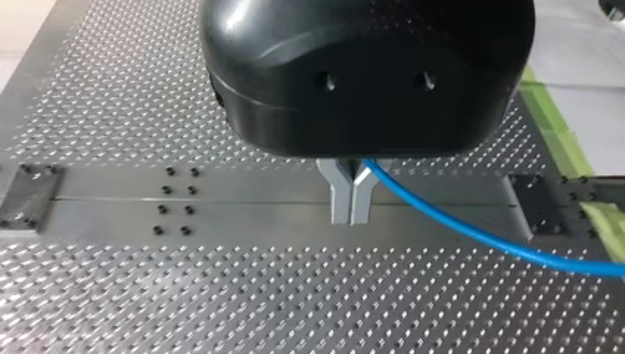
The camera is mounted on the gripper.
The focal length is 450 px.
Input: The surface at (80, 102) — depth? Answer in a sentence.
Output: It's roughly 25 inches from the lens.
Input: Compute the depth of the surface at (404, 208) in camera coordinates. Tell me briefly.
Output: Somewhere near 22 inches.
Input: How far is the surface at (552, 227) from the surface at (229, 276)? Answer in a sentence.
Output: The distance is about 16 inches.
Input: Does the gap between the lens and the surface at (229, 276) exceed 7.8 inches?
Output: yes
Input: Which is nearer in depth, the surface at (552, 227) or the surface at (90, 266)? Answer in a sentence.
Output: The surface at (90, 266) is closer.
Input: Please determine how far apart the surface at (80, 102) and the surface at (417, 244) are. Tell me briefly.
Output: Looks like 20 inches.
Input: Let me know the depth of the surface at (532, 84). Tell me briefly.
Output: 30 inches.
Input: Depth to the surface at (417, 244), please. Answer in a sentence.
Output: The camera is 21 inches from the surface at (417, 244).
